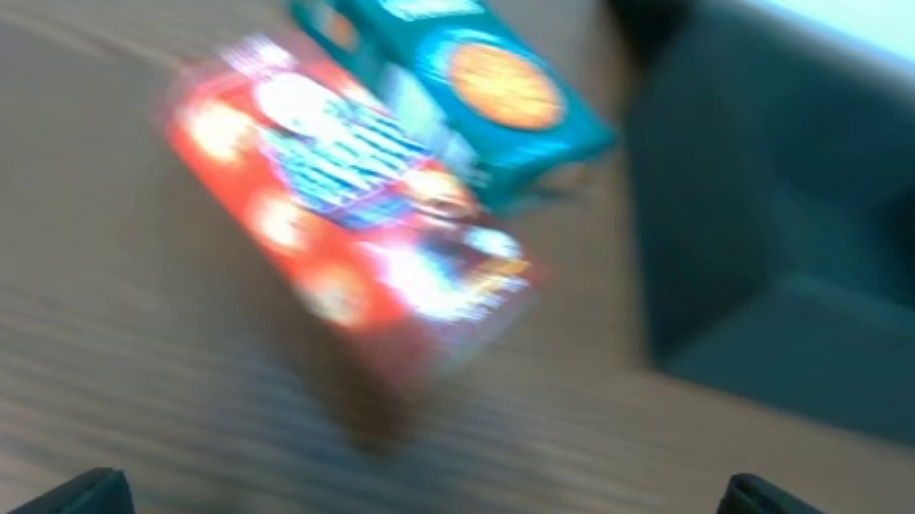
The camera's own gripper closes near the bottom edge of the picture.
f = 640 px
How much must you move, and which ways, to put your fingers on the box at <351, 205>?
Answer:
0.022 metres to the left / 0.000 metres up / 0.135 metres forward
